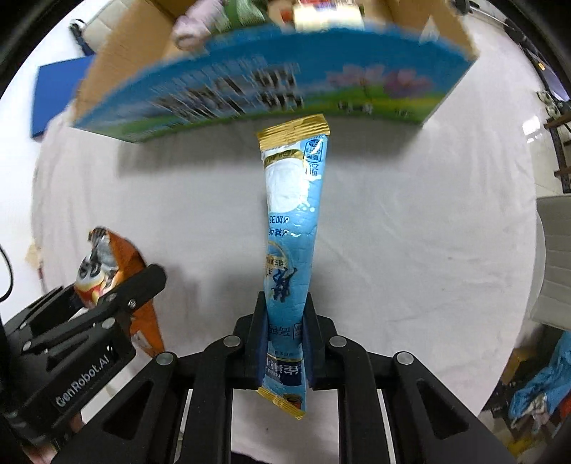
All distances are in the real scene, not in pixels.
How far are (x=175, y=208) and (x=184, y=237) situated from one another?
3.3 cm

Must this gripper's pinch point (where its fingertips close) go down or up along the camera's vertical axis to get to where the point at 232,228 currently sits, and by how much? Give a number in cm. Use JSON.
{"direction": "up", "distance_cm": 4.8}

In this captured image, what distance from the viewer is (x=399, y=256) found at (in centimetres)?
16.9

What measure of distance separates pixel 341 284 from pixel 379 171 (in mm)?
100

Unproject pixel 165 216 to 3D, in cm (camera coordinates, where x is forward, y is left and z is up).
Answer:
(20.9, 12.9, 2.6)

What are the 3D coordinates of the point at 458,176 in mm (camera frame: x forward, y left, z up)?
(152, -161, 61)

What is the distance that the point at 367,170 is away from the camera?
0.170m

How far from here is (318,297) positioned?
0.180 metres

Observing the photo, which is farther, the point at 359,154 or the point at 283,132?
the point at 359,154

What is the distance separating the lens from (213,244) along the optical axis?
0.200 meters

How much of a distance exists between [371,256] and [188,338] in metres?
0.206

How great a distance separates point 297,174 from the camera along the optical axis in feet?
0.327

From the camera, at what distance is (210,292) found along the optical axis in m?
0.202

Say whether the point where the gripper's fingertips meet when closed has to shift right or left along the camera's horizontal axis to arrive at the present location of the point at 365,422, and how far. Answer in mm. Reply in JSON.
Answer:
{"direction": "right", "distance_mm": 20}

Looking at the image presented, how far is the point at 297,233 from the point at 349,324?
120 millimetres

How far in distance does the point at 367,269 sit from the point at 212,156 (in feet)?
0.579

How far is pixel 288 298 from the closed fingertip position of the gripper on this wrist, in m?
0.029

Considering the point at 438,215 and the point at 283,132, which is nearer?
the point at 283,132

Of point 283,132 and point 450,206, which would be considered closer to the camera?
point 283,132

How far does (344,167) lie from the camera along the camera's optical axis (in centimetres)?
17.3

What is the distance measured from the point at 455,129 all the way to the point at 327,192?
154mm

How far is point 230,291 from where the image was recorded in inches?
7.75

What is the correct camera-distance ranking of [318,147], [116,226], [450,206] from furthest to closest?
[116,226], [450,206], [318,147]

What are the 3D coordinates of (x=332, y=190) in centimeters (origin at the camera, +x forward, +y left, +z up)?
(17.6, -3.8, 4.2)

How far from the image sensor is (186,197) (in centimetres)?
20.4

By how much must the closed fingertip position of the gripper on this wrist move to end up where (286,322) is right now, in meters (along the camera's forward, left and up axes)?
(-0.027, 0.001, -0.003)

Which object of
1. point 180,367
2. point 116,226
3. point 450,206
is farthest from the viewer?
point 116,226
